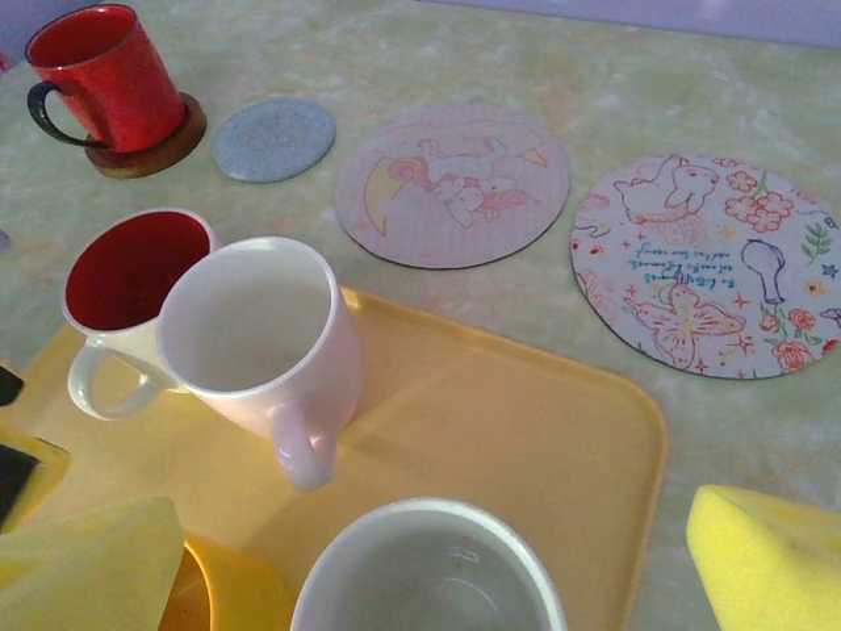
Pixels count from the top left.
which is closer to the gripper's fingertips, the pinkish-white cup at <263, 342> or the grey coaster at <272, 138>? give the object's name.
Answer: pinkish-white cup
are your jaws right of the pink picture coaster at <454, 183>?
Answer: no
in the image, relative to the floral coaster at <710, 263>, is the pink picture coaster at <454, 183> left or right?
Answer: left
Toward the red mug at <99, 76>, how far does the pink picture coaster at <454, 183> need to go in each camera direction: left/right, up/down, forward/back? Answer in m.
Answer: left 0.269; up 0.080; back 0.009
